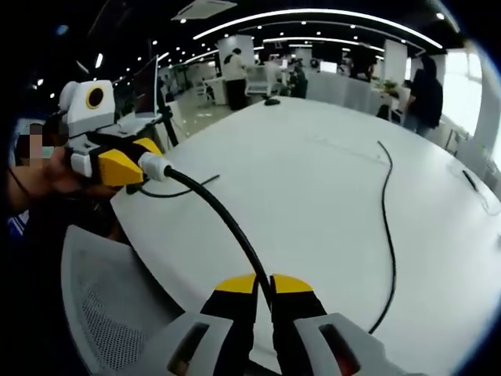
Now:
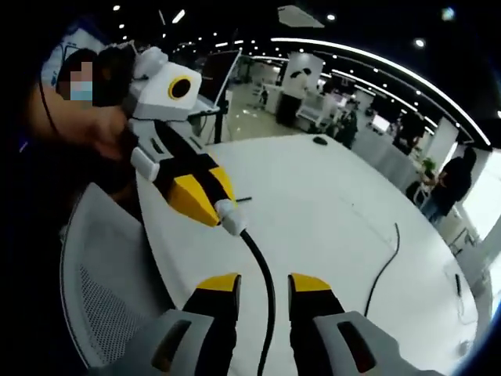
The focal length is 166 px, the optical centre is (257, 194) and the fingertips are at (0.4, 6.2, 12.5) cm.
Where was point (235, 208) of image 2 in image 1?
[154, 155]
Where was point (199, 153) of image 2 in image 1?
[124, 136]
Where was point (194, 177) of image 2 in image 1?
[117, 149]
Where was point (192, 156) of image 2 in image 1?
[116, 140]
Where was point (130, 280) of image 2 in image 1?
[133, 301]
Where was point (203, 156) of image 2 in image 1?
[129, 137]
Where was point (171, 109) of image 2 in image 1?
[95, 117]
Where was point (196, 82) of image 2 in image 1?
[109, 90]
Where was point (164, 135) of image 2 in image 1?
[93, 137]
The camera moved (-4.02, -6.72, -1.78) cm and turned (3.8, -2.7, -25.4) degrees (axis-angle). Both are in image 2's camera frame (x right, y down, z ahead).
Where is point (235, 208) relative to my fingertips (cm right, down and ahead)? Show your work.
Match in image 1: (154, 155)
Lens distortion: too large to triangulate
Estimated depth ≈ 13.3 cm
Right of the camera = (x − centre x) × depth / focal length = (235 − 257) × 13.3 / 166 = -1.8 cm
Down from the camera = (y − centre y) × depth / focal length = (208 − 194) × 13.3 / 166 = 1.1 cm
From the fingertips = (right, down, depth) − fingertips = (-1.8, 1.1, 13.3) − (0.4, 6.2, 12.5) = (-2.2, -5.1, 0.8) cm
Would the fingertips close on that exact spot? no
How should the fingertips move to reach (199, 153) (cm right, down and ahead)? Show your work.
Match in image 1: (124, 136)
Lens distortion: too large to triangulate
Estimated depth ≈ 15.7 cm
Right of the camera ≈ -5.9 cm
Down from the camera ≈ -4.1 cm
From the fingertips = (right, down, depth) − fingertips = (-5.9, -4.1, 15.7) − (0.4, 6.2, 12.5) = (-6.3, -10.3, 3.2) cm
Would the fingertips close on that exact spot? no
